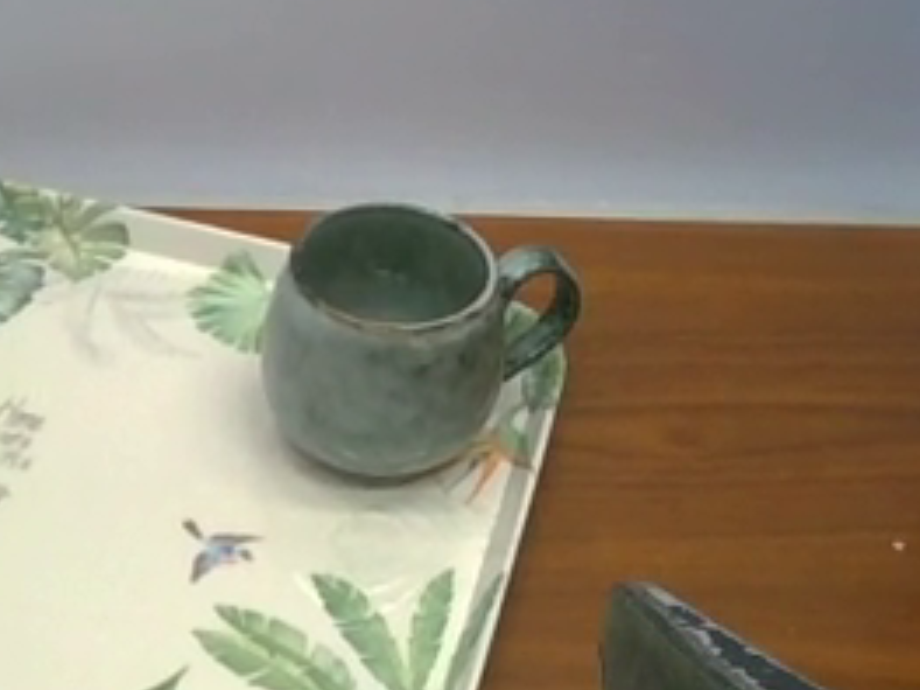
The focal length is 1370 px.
The round grey mug, as compared with the floral tray @ column 176, row 628, is found further to the right in the image.
For the floral tray @ column 176, row 628 versus the round grey mug in the camera frame, the vertical direction is down.
